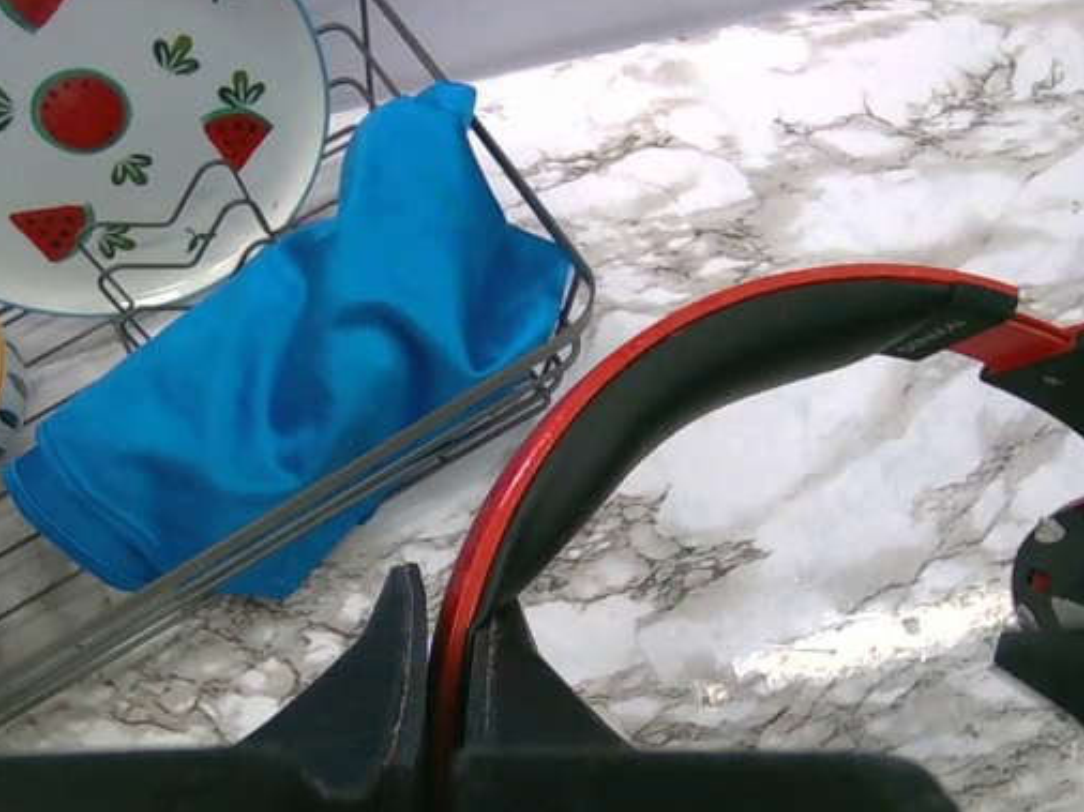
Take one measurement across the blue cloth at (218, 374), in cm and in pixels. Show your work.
Actual size ≈ 23.7 cm
Edge pixels: (14, 500), (496, 204)
Size in pixels = √((496 - 14)² + (500 - 204)²) = 566 px
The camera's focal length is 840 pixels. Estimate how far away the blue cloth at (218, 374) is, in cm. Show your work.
Depth = focal length · actual size / size in pixels = 840 · 23.7 / 566 = 35.2 cm
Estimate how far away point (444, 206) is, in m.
0.328
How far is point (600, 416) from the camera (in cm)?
13.0
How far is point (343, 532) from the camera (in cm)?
40.1
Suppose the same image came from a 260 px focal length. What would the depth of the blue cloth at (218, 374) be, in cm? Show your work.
Depth = focal length · actual size / size in pixels = 260 · 23.7 / 566 = 10.9 cm
